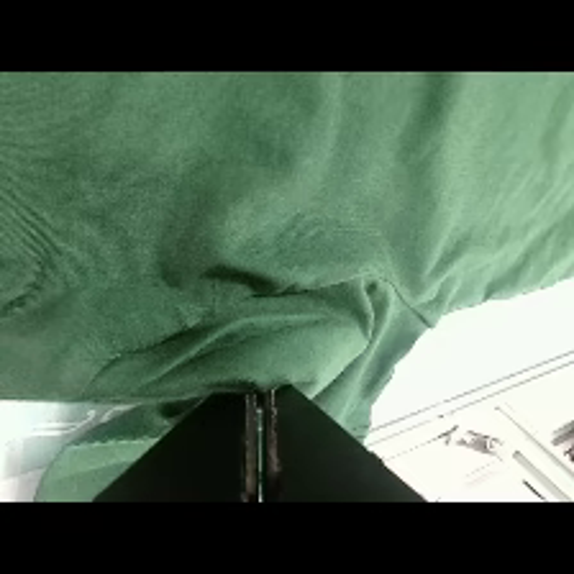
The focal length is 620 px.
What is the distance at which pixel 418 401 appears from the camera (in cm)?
34.0

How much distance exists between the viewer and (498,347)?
1.176 feet

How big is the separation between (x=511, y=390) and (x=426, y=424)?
0.08 m

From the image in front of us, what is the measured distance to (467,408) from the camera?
379 millimetres

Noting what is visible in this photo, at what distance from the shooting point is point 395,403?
1.070ft

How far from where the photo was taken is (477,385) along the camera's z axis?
373mm

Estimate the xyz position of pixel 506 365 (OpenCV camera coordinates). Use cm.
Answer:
(14.7, 4.2, 38.0)

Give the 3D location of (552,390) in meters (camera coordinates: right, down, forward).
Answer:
(0.211, 0.069, 0.456)

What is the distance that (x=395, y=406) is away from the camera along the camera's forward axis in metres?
0.33

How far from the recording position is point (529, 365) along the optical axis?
40.2 cm

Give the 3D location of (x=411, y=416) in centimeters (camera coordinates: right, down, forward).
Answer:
(8.0, 6.7, 34.5)

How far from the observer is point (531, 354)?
1.294ft

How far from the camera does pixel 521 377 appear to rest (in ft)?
1.33
